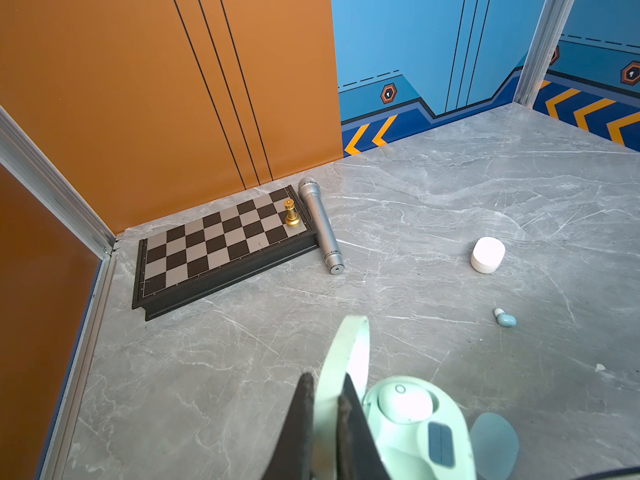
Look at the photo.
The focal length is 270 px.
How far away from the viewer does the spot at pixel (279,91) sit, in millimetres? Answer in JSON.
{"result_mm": 581}
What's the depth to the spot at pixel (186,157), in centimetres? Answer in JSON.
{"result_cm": 59.9}
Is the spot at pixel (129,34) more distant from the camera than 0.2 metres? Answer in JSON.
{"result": true}
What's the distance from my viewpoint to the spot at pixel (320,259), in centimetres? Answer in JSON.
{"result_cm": 49.0}
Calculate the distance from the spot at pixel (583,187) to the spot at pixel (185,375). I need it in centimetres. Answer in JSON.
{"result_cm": 76.7}
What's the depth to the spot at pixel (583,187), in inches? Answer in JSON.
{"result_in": 20.3}
